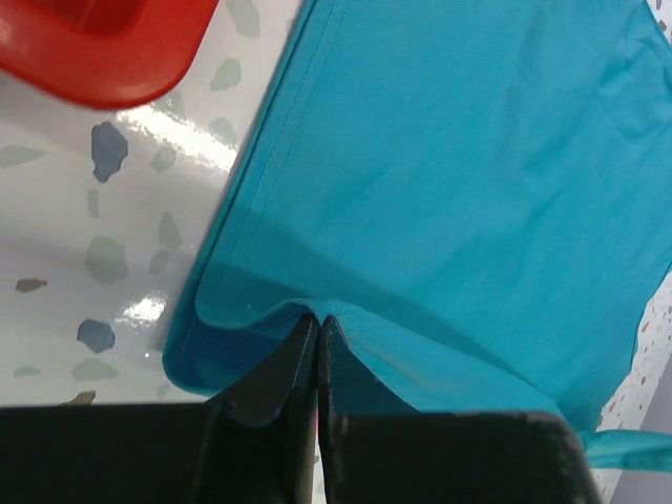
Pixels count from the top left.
Question: What's the z-distance of the point at <173, 231> from the camera? [metres] Tell me briefly.
Answer: Maybe 0.172 m.

Question: What's the z-distance of the cloth at <441, 179> from the camera? [metres] Tell me briefly.
Answer: Maybe 0.253 m.

Question: What's the z-distance of the point at <443, 267> from the camera? [metres] Tell me briefly.
Answer: Maybe 0.272 m.

Question: What's the z-distance of the point at <573, 141> from the camera? [metres] Tell me briefly.
Answer: Maybe 0.333 m.

Question: What's the z-distance of the point at <221, 104> from the camera? [metres] Tell me briefly.
Answer: Maybe 0.171 m.

Question: What's the z-distance of the point at <655, 240> from the camera? [metres] Tell me briefly.
Answer: Maybe 0.491 m.

Question: Depth to the point at <131, 261>, please. [metres] Answer in a sentence.
Answer: The point at <131, 261> sits about 0.165 m away.

Question: Find the distance between the point at <139, 135> and the camera. [metres] Tell me briefly.
Answer: Estimated at 0.156 m.

